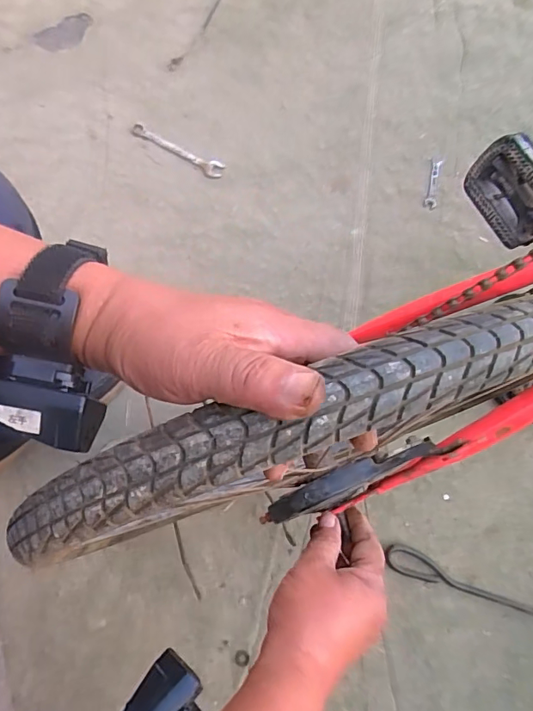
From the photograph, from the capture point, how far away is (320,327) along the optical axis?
0.245 m

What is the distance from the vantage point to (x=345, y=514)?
1.363 feet

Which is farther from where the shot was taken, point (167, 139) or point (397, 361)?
point (167, 139)

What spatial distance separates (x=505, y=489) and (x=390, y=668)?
0.300 metres

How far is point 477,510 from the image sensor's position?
2.348ft

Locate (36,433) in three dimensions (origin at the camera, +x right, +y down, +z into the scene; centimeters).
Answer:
(-11.9, 4.0, 25.1)

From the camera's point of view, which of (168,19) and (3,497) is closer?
(3,497)

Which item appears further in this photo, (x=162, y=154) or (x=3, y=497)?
(x=162, y=154)

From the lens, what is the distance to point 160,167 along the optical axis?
878mm

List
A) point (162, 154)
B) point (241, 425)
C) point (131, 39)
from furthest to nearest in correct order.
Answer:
point (131, 39) > point (162, 154) > point (241, 425)

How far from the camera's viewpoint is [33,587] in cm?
64.7

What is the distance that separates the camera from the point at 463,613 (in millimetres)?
671

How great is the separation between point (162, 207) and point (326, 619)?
734mm

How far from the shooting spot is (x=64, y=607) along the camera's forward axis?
641mm

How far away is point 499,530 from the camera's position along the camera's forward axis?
0.704 meters

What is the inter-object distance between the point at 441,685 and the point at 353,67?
1042 millimetres

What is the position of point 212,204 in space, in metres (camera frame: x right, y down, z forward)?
(-0.096, -0.271, 0.874)

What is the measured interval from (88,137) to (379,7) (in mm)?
657

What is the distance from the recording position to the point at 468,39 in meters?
0.988

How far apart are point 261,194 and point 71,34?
52.0 cm

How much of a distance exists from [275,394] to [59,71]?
1.034 meters

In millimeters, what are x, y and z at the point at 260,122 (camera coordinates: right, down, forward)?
(-12, -435, 910)

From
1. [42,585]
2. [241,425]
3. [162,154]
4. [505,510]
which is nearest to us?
[241,425]
